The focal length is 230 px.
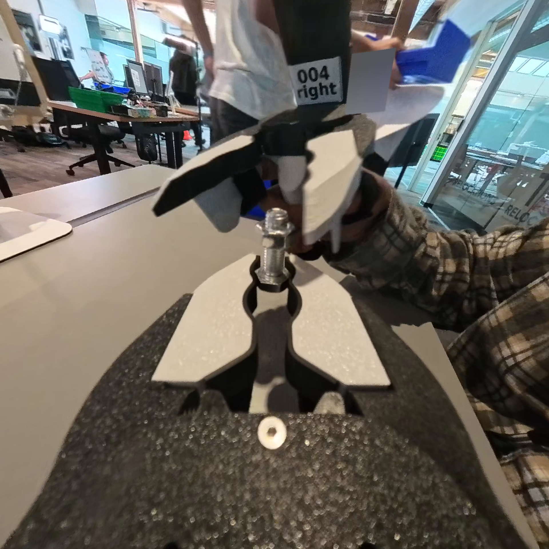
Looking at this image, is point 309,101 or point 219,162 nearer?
point 219,162

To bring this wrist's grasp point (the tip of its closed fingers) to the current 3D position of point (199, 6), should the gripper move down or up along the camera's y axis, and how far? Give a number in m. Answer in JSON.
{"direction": "up", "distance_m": 1.115}

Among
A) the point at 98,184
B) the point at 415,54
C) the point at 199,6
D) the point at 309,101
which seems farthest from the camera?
the point at 199,6

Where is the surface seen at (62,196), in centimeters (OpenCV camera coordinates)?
(-43.5, -16.1, 47.4)

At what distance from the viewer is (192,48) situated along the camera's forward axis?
7.737 ft

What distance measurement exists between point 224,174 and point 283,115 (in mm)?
75

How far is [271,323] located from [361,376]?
21.7 centimetres

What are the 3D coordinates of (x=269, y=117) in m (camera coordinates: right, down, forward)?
(-0.004, -0.126, 0.185)

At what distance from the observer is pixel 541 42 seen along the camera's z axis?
2383 millimetres

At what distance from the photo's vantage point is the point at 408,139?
1.459 metres

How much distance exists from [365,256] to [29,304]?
366mm

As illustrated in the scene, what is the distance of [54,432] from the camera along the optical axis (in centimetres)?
16.4

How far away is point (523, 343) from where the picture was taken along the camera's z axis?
0.229 m

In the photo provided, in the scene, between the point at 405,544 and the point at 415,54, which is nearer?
the point at 405,544

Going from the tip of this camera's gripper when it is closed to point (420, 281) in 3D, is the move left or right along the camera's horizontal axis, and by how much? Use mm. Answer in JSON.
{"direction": "right", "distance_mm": 192}

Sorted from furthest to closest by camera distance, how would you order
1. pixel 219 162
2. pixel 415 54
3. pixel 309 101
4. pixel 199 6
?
pixel 199 6
pixel 415 54
pixel 309 101
pixel 219 162

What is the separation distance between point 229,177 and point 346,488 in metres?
0.174

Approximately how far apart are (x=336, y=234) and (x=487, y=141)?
435.3cm

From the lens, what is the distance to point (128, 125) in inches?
78.03

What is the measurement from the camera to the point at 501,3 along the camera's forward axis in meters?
3.000

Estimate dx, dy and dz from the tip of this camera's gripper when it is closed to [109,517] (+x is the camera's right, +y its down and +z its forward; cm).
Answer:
(-2.7, 5.0, -10.5)

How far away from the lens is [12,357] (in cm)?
20.2

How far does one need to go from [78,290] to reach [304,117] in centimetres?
30.7

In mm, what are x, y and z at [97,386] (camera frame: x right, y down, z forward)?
(-47, 30, 61)

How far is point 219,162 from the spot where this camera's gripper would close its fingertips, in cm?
7.3

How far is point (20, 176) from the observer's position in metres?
2.343
